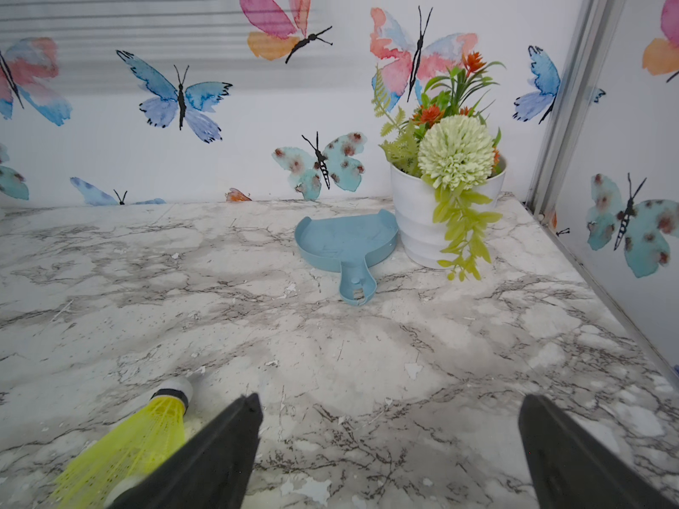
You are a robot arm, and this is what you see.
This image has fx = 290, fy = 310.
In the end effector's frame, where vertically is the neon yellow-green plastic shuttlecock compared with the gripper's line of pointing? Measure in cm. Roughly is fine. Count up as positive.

-8

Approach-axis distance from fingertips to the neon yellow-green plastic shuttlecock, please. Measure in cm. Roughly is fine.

4

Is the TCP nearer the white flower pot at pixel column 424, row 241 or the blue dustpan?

white flower pot

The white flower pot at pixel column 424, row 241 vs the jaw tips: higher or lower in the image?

higher

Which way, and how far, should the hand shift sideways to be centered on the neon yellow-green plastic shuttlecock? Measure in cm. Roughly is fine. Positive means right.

-15

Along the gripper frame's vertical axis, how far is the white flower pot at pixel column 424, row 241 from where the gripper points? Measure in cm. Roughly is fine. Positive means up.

-4

